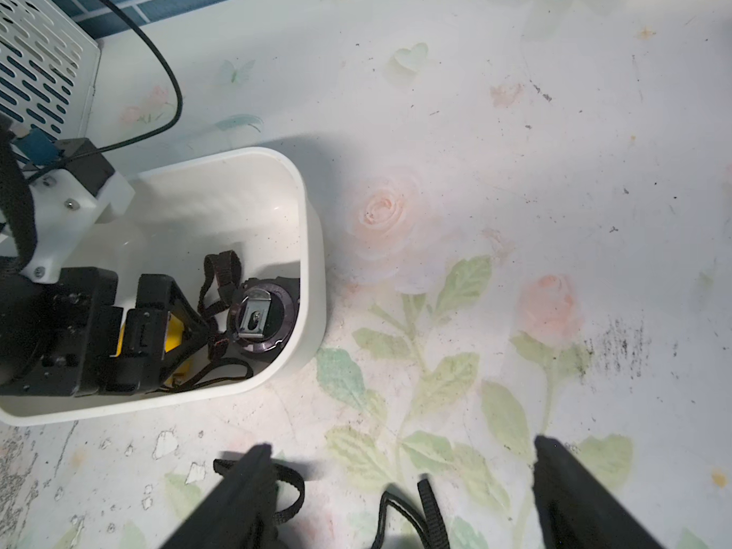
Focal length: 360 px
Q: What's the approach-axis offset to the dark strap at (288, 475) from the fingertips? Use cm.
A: 9.7 centimetres
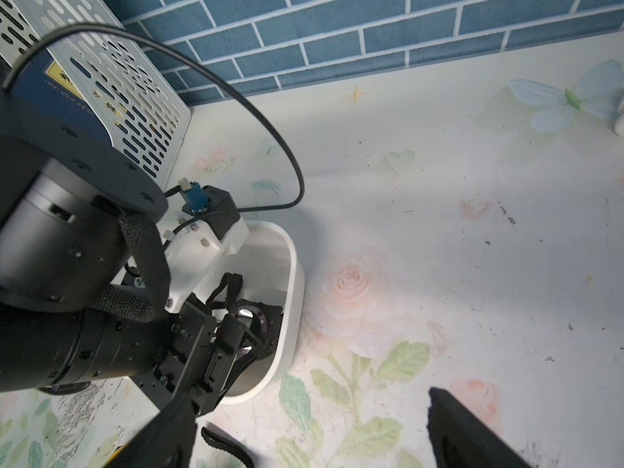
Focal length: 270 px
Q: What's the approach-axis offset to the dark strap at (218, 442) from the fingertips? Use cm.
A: 10.5 centimetres
